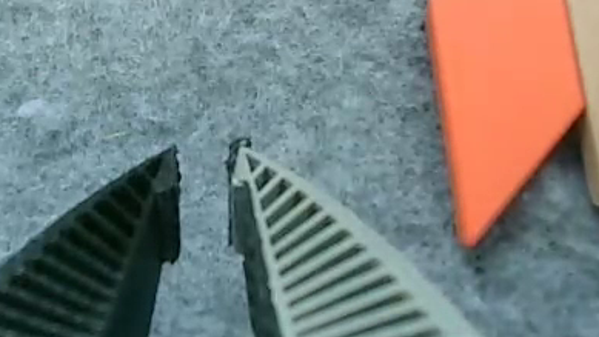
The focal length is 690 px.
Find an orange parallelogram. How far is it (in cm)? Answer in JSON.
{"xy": [505, 71], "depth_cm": 13.2}
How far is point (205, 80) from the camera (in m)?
0.15
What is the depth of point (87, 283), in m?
0.10
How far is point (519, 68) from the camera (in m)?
0.13
